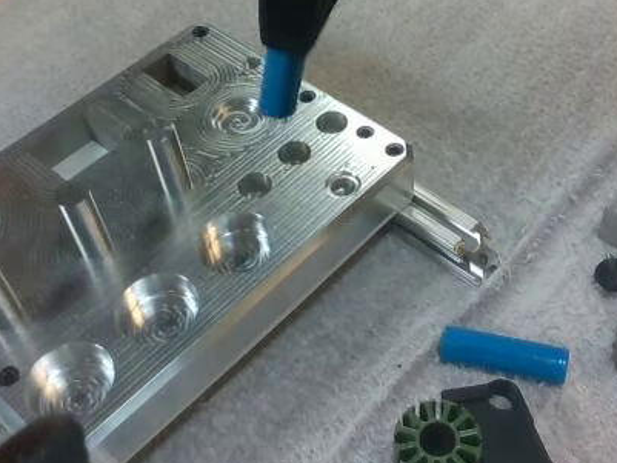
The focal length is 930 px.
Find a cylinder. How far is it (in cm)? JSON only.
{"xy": [511, 356], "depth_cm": 46.3}
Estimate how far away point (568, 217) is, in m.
0.54
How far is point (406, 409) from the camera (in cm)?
42.2
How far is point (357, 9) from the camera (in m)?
0.67
